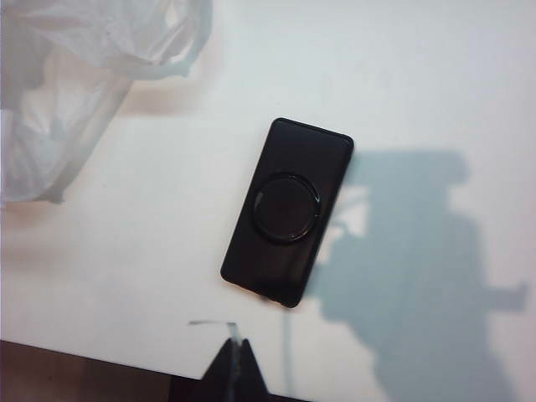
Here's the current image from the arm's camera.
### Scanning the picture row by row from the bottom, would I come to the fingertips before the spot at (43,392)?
no

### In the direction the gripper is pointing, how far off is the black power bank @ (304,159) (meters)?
0.210

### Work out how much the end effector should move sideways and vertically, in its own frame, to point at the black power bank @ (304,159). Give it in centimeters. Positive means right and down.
2.9, 4.8

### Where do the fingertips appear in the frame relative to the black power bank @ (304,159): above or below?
below

